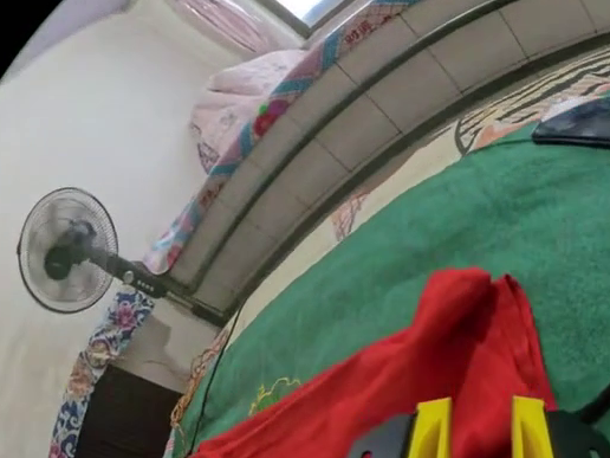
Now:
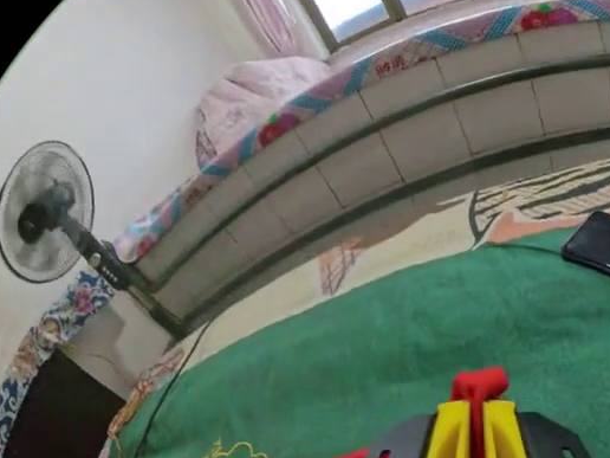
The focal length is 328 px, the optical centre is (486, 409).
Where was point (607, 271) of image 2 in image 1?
[575, 142]
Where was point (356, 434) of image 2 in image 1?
[369, 334]
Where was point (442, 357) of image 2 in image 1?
[434, 252]
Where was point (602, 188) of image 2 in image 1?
[575, 83]
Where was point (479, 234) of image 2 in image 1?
[464, 150]
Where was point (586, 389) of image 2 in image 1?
[560, 240]
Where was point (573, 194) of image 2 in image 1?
[548, 94]
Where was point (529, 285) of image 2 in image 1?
[505, 173]
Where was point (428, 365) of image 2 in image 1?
[423, 261]
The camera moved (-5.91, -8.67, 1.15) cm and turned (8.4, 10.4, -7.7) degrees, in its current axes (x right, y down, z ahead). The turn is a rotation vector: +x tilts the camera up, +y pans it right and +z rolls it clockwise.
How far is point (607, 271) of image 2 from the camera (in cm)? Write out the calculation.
Match in image 1: (575, 142)
Lens distortion: too large to triangulate
Depth by eye ≈ 34.3 cm
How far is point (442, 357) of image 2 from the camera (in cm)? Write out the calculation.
Match in image 1: (434, 252)
Lens distortion: too large to triangulate
Depth by eye ≈ 36.5 cm
